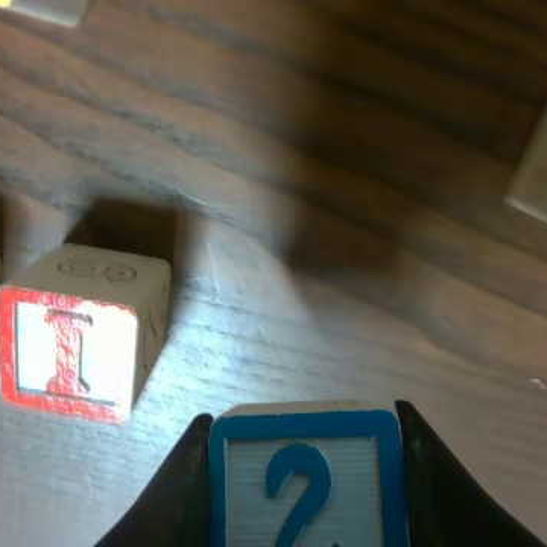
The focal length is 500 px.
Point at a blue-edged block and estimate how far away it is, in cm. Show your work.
Position in the image: (316, 442)
Endpoints: (210, 475), (401, 475)
Apparent size = 401 - 210 = 191 px
True size ≈ 2.9 cm
Depth = focal length × true size / apparent size = 500 × 2.9 / 191 = 7.6 cm
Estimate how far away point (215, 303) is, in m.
0.13
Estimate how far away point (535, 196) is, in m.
0.11
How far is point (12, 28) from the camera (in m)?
0.11
